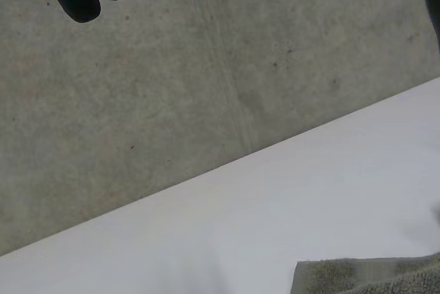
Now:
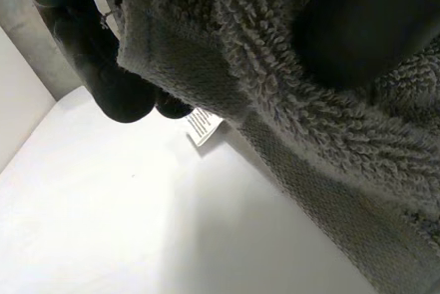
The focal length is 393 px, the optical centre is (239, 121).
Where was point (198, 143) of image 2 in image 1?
out of view
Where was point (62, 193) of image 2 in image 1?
out of view
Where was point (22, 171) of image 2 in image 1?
out of view
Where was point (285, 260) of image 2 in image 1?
out of view
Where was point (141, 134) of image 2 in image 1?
out of view
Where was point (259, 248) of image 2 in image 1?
out of view
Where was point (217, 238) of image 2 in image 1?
out of view
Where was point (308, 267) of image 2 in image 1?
out of view
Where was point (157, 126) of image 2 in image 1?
out of view
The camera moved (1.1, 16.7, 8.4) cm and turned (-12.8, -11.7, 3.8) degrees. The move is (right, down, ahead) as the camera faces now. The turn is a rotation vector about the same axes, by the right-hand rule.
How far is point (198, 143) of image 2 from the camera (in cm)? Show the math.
Same point in image 1: out of view, so can't triangulate
Depth by eye ≈ 26.9 cm
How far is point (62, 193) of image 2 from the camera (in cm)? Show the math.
Same point in image 1: out of view, so can't triangulate
Depth by eye ≈ 32.9 cm
